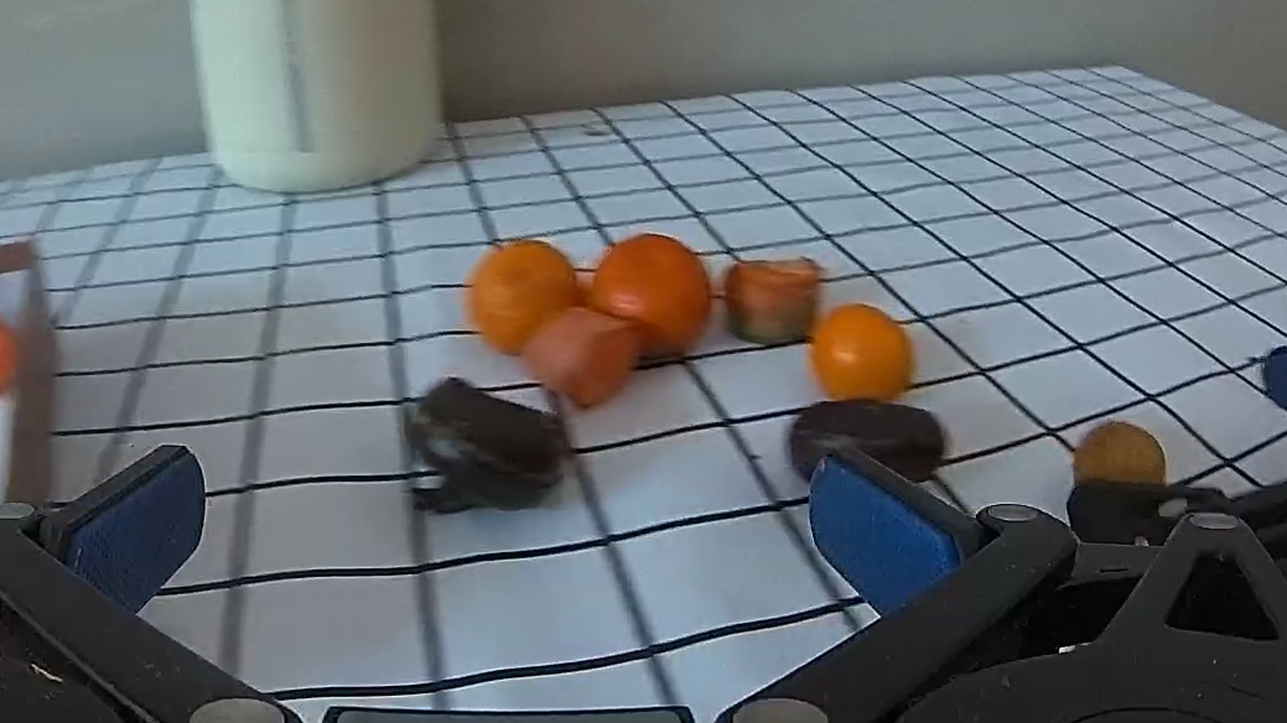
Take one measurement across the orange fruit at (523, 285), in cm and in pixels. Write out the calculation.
True size ≈ 3.8 cm
Edges: (474, 327), (562, 253)
Apparent size = sqrt((562 - 474)^2 + (327 - 253)^2) = 115 px
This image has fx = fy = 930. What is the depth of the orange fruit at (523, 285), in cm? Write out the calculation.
Distance from the camera = focal length * true size / apparent size = 930 * 3.8 / 115 = 30.7 cm
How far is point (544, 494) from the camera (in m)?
0.232
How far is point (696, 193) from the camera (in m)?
0.450
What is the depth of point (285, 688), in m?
0.183
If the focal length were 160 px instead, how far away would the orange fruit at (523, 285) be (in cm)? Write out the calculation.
Distance from the camera = focal length * true size / apparent size = 160 * 3.8 / 115 = 5.3 cm
